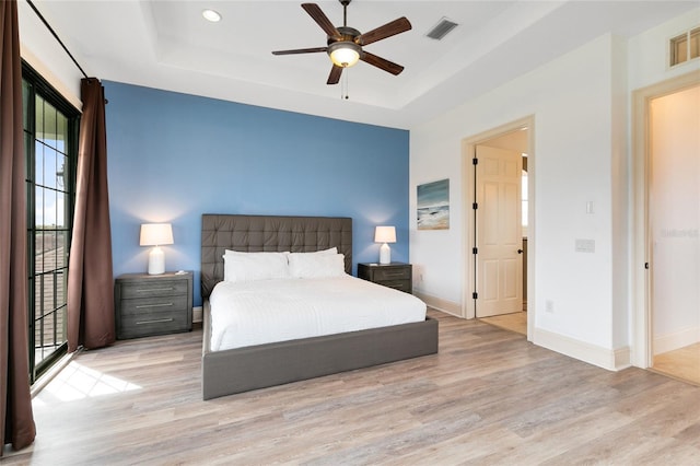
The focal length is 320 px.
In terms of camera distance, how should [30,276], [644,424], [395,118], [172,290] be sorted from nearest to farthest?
[644,424]
[30,276]
[172,290]
[395,118]

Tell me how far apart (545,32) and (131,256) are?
16.5 feet

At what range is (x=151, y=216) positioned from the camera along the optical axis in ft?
13.3

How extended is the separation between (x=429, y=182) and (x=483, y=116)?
133cm

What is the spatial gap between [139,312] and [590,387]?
14.5ft

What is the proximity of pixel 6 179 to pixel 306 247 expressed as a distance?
3322 millimetres

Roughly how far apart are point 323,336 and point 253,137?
312 centimetres

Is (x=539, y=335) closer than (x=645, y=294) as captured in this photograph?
No

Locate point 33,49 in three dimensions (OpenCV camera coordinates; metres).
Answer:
(-2.40, -1.39, 2.41)

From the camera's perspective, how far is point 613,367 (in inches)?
111

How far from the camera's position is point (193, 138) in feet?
13.9

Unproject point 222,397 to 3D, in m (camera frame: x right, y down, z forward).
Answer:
(-0.94, 1.21, 2.34)

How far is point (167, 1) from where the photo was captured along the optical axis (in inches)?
112

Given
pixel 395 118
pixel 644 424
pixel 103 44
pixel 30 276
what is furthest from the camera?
pixel 395 118

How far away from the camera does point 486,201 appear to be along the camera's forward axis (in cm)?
463

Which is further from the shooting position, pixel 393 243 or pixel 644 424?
pixel 393 243

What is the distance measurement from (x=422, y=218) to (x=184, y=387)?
4081mm

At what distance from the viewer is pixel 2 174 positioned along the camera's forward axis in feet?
5.39

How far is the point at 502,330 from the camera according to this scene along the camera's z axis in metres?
3.96

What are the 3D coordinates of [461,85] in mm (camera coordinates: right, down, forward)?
(1362, -1805, 3910)

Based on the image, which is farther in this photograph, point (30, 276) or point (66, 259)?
point (66, 259)

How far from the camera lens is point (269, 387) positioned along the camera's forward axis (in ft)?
8.20

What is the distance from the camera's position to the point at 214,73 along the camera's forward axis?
362 cm
